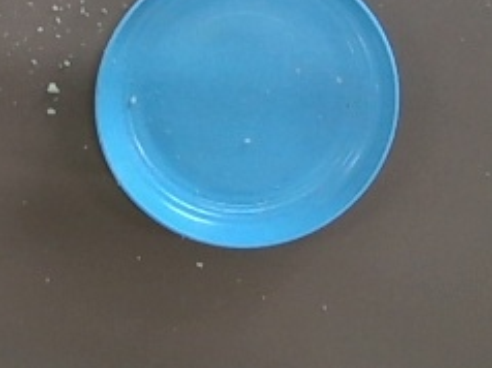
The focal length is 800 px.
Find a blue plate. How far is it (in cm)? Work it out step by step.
Position in the image: (251, 79)
Endpoints: (96, 100), (397, 100)
Apparent span = 397 - 96 = 301 px
True span ≈ 19.7 cm
Distance = focal length * true span / apparent span = 800 * 19.7 / 301 = 52.4 cm
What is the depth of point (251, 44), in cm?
52.9
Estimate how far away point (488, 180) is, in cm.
55.7
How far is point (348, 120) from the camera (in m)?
0.538
